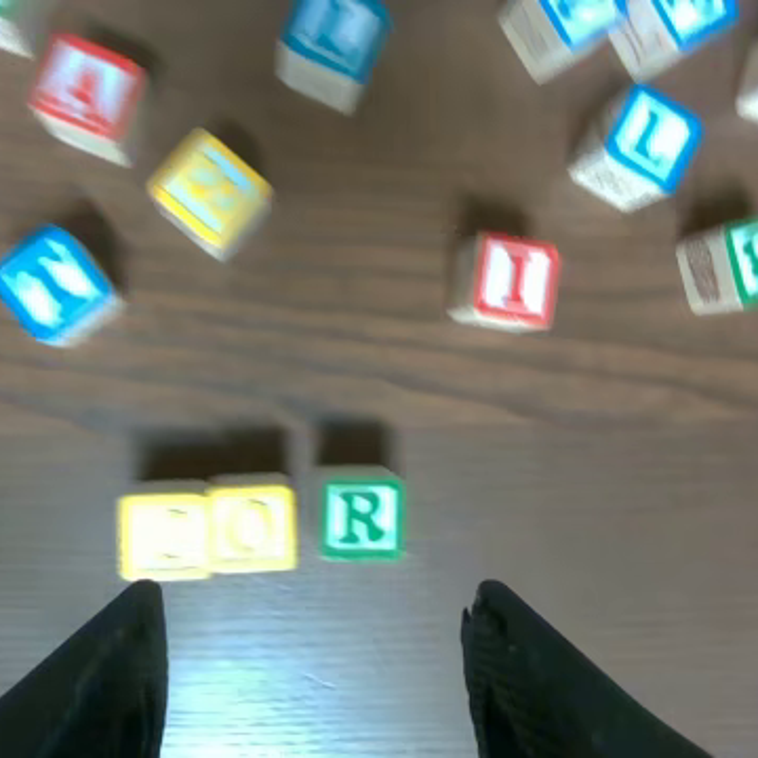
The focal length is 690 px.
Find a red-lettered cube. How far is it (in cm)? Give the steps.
Position in the image: (508, 266)
Edges: (499, 326), (511, 239)
Size in the image = √((511 − 499)² + (326 − 239)²) = 88 px
Physical size ≈ 3.3 cm
Distance = focal length × physical size ÷ size in the image = 690 × 3.3 ÷ 88 = 25.9 cm
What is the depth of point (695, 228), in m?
0.291
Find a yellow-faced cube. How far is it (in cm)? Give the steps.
Position in the image: (209, 192)
Edges: (171, 158), (250, 228)
Size in the image = √((250 − 171)² + (228 − 158)²) = 106 px
Physical size ≈ 3.6 cm
Distance = focal length × physical size ÷ size in the image = 690 × 3.6 ÷ 106 = 23.4 cm
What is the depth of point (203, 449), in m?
0.271
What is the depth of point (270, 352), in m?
0.273
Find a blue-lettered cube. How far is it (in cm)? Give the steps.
Position in the image: (49, 283)
Edges: (19, 318), (93, 259)
Size in the image = √((93 − 19)² + (318 − 259)²) = 95 px
Physical size ≈ 3.2 cm
Distance = focal length × physical size ÷ size in the image = 690 × 3.2 ÷ 95 = 23.2 cm
